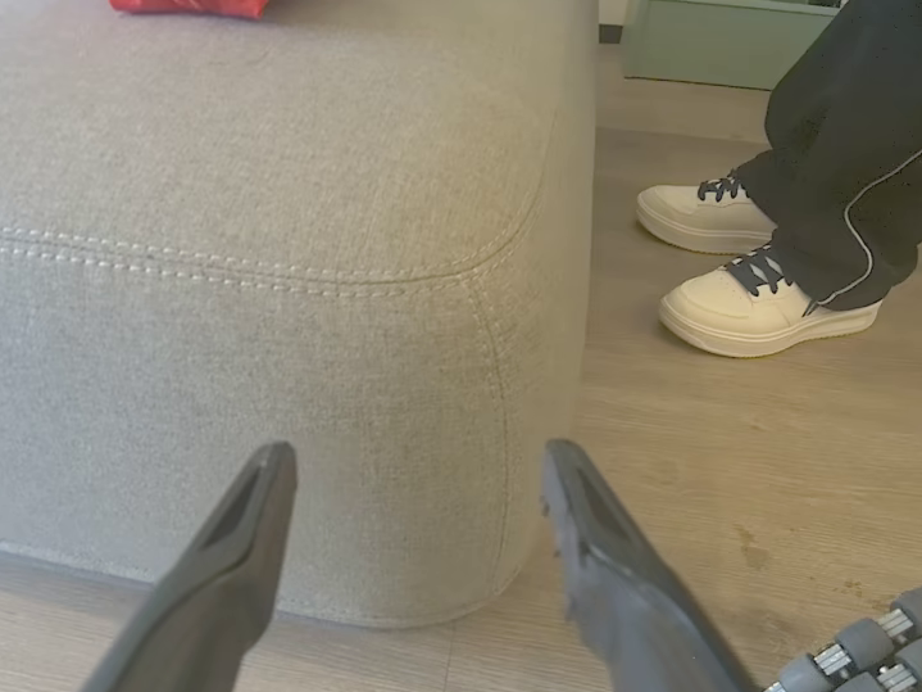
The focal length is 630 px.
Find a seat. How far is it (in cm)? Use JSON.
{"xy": [134, 198], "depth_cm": 25.8}
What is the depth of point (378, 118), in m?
0.291
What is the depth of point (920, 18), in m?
0.491
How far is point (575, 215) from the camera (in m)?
0.352
